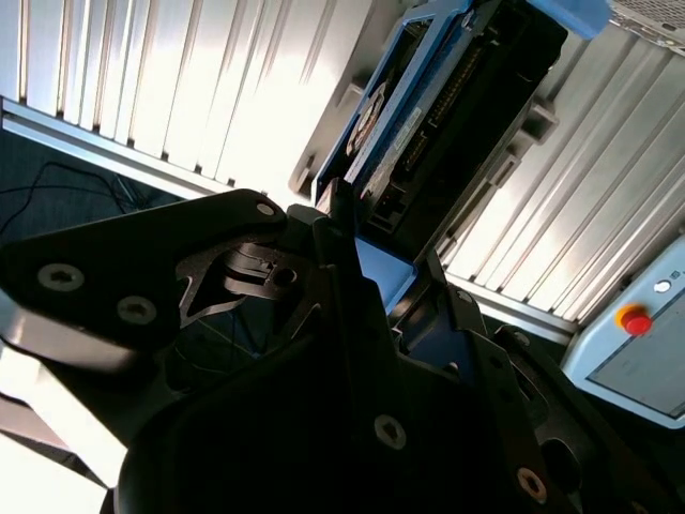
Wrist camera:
Operator: how far between the disk at (x=413, y=102) and point (x=627, y=487)
Answer in cm.
Robot: 11.8 cm.
Operator: Which is at less depth: the disk at (x=413, y=102) or the red button at (x=634, y=319)?
Robot: The disk.
Operator: Tell me the distance from the viewpoint to point (x=85, y=278). Answer in cm.
Robot: 7.0 cm.
Operator: Which one's nearer, point (x=627, y=487) or point (x=359, y=218)?
Robot: Point (x=627, y=487).
